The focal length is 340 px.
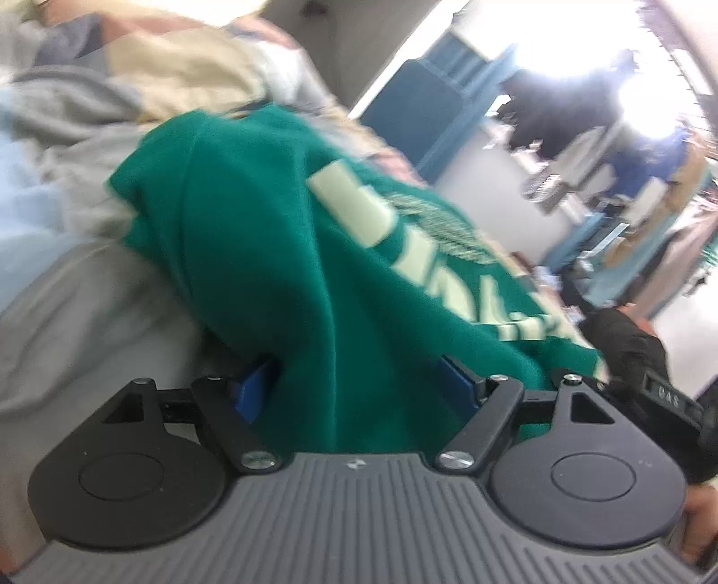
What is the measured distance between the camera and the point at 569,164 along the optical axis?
1513mm

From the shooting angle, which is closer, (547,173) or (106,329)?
(106,329)

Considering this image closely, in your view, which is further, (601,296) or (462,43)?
(462,43)

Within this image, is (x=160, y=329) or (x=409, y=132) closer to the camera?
(x=160, y=329)

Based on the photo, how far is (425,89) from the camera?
130.9cm

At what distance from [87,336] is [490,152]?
8.144 ft

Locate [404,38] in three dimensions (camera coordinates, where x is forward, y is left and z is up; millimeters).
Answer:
(1190, -188, 1075)

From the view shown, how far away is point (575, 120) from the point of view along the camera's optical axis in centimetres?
117.5

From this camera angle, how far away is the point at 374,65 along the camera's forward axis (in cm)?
128.2

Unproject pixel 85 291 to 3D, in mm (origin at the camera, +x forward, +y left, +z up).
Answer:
(121, 134, -4)

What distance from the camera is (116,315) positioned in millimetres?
133

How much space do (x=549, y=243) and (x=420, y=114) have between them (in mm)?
1677

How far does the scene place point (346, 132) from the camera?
78.7cm

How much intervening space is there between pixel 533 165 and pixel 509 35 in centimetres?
97.8

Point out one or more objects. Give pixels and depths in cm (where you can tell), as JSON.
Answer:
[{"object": "black handle", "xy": [671, 410]}, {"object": "patchwork quilt", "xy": [89, 323], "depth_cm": 11.8}, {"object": "green sweatshirt", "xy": [269, 251]}, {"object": "blue chair", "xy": [430, 103], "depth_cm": 132.9}]

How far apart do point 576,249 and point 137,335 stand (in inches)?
102.92

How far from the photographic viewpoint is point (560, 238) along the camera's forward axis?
7.672 ft

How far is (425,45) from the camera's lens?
5.192 feet
